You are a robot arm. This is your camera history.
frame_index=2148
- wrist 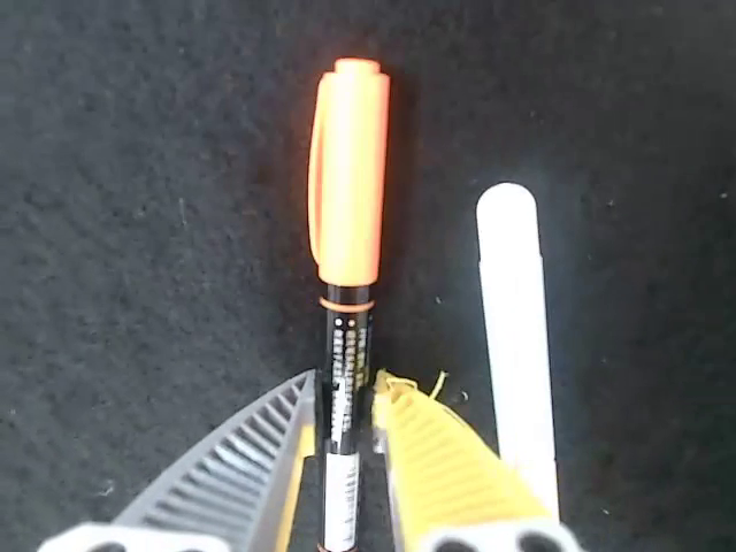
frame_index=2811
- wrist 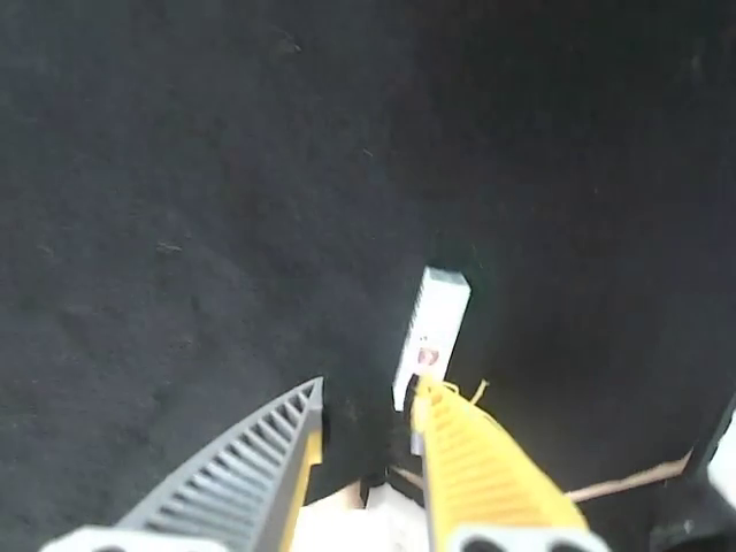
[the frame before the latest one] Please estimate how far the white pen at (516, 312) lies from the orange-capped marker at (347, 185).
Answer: approx 0.053 meters
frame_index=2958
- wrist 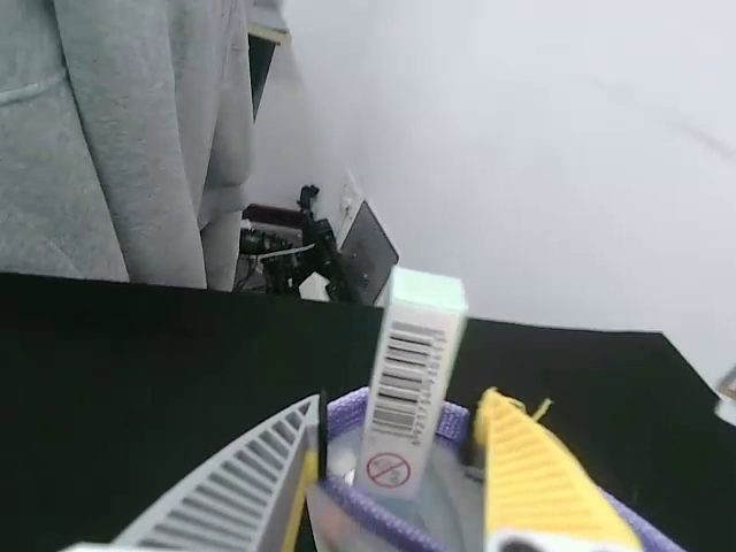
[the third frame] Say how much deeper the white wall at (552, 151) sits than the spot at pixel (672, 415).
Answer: 0.347 meters behind.
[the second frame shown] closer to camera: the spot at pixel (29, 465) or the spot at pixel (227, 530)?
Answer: The nearer one is the spot at pixel (227, 530).
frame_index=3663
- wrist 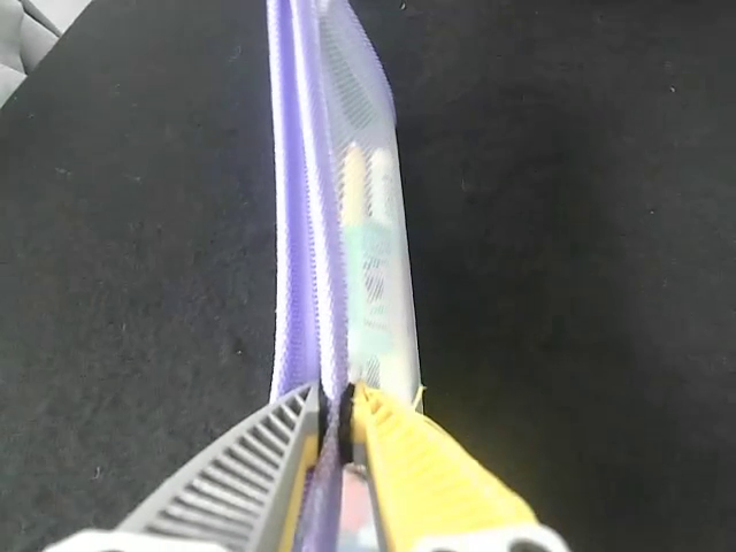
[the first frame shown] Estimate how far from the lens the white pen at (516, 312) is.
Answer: That's 0.130 meters.
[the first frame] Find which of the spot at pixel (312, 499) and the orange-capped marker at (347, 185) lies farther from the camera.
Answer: The spot at pixel (312, 499) is the farther one.
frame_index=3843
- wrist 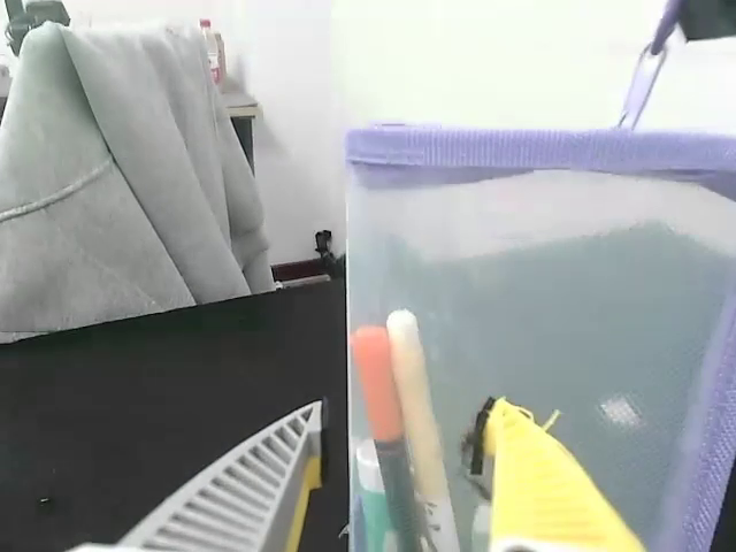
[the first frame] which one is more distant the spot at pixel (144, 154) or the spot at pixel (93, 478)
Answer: The spot at pixel (93, 478), it's more distant.
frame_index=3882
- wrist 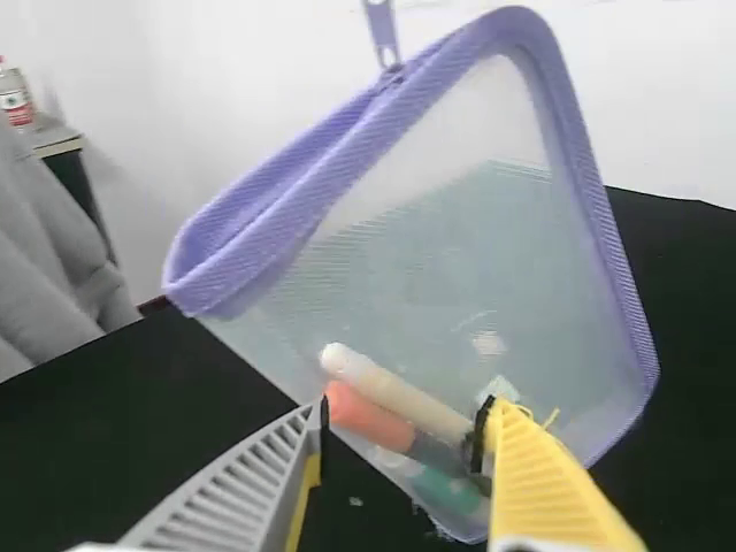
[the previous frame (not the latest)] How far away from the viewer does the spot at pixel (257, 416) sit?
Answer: Close to 0.404 meters.
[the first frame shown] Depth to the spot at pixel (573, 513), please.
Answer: About 0.154 meters.
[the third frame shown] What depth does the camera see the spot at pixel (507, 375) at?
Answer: Its depth is about 0.469 meters.
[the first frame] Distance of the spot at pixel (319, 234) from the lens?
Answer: The depth is 0.125 meters.
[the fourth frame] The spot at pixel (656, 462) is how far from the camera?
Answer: 0.204 meters.
